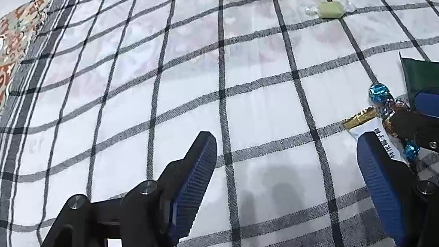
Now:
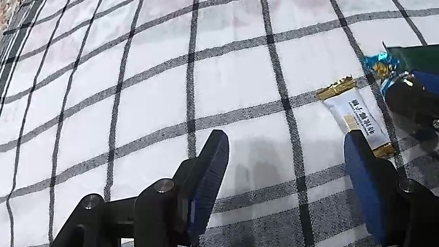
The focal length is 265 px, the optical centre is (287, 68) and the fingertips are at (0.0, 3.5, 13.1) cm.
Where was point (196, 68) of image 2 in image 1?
[228, 104]
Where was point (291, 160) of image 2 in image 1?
[321, 185]
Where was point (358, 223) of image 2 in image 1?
[382, 237]
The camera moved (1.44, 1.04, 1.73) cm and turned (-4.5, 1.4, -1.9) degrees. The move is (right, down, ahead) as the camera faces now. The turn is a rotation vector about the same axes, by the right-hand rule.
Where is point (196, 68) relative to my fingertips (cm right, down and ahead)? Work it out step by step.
In image 1: (228, 104)
Lens distortion: too large to triangulate
Estimated depth ≈ 18.1 cm
Right of the camera ≈ -6.5 cm
Down from the camera ≈ 0.0 cm
Offset = (right, down, depth) - fingertips = (-6.5, 0.0, 18.1) - (0.0, 3.5, 13.1) = (-6.5, -3.5, 5.0) cm
Is that point where the fingertips would close? no
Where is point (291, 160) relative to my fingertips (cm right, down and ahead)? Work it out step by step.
In image 1: (321, 185)
Lens distortion: too large to triangulate
Estimated depth ≈ 14.8 cm
Right of the camera ≈ 0.3 cm
Down from the camera ≈ 5.4 cm
Offset = (right, down, depth) - fingertips = (0.3, 5.4, 14.8) - (0.0, 3.5, 13.1) = (0.3, 1.9, 1.7) cm
Is that point where the fingertips would close? no
